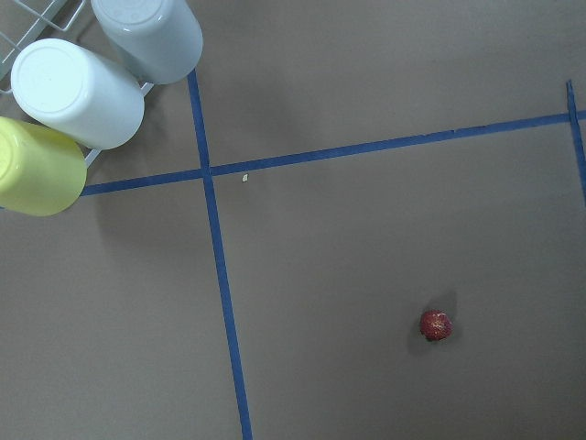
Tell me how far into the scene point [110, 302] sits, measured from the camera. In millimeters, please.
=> 435 mm
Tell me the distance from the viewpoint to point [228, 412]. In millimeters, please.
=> 436 mm
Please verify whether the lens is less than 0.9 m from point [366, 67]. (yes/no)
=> yes
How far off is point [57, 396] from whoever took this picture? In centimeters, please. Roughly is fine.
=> 43 cm
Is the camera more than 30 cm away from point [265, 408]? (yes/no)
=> yes
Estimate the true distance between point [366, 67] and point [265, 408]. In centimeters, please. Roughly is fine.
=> 37 cm
